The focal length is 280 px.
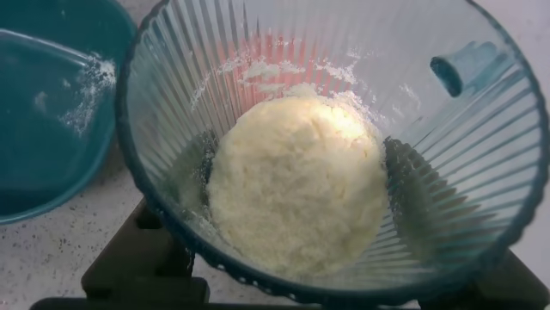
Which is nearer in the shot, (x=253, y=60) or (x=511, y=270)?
(x=511, y=270)

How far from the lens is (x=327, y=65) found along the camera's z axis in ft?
0.413

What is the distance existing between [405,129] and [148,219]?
106 millimetres

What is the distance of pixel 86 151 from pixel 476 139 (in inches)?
11.85

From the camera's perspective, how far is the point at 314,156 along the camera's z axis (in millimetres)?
115

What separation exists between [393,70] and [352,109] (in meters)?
0.024

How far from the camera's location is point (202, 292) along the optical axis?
0.209 feet

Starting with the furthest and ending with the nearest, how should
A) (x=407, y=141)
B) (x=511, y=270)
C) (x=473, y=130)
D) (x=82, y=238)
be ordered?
(x=82, y=238)
(x=407, y=141)
(x=473, y=130)
(x=511, y=270)

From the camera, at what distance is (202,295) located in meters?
0.063

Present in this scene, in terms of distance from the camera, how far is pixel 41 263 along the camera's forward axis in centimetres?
23.6

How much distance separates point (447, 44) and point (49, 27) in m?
0.329

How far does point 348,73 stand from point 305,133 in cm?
3.6

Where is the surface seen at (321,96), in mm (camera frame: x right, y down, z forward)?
(23, -29, 132)

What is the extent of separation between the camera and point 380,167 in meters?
0.122

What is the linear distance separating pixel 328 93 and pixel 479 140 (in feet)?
0.207

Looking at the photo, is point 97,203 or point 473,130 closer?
point 473,130

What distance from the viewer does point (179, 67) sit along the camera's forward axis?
96 mm

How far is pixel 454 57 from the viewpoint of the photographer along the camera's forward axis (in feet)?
0.329

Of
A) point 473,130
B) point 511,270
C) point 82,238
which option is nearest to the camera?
point 511,270

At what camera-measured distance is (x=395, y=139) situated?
0.406ft

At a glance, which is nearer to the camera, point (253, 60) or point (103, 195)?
point (253, 60)

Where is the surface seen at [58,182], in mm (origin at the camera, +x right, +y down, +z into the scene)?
(-195, 22, 250)

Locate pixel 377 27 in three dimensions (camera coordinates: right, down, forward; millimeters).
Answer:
(42, -53, 112)
